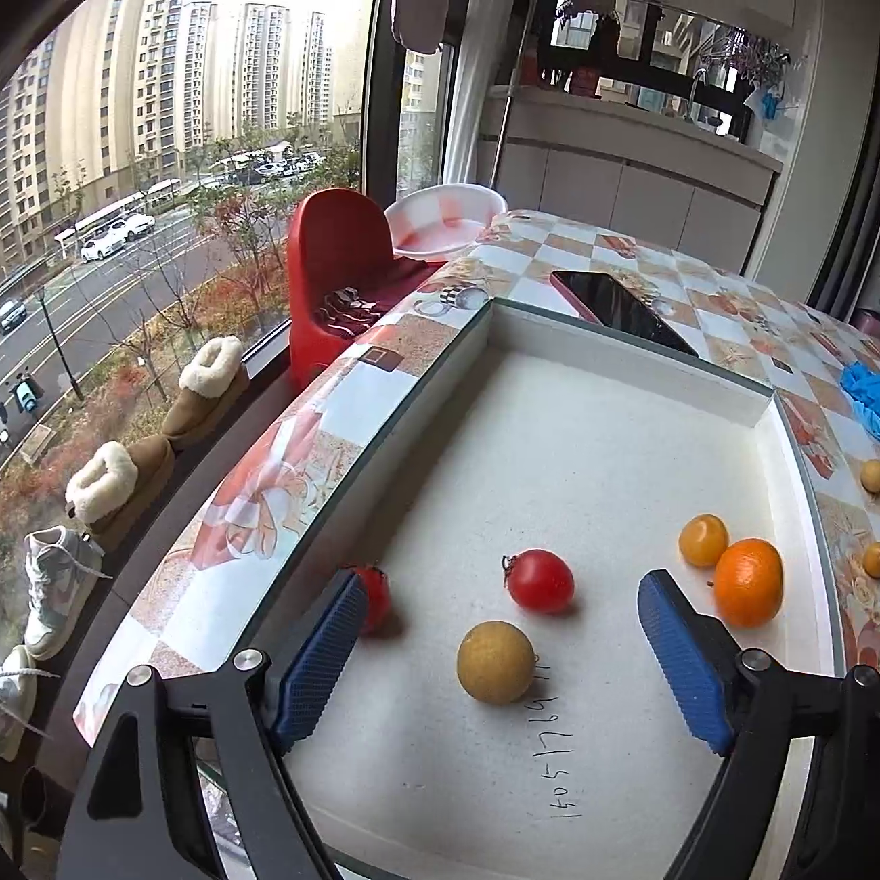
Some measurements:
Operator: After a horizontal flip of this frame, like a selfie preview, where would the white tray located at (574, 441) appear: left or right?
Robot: Left.
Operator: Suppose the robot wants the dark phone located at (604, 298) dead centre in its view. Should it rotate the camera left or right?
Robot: Right.
